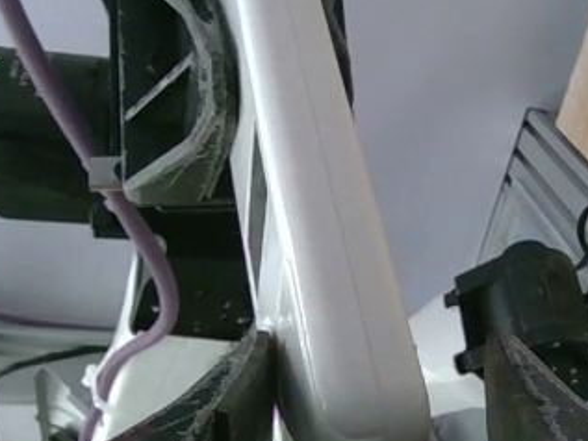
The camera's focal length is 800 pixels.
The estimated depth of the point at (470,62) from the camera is 72.4 cm.
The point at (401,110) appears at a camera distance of 74.2 cm.
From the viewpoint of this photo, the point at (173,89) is 21.0 cm away.
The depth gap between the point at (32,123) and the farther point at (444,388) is 16.9 cm.
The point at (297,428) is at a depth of 11.8 cm.
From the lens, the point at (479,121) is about 75.6 cm away.
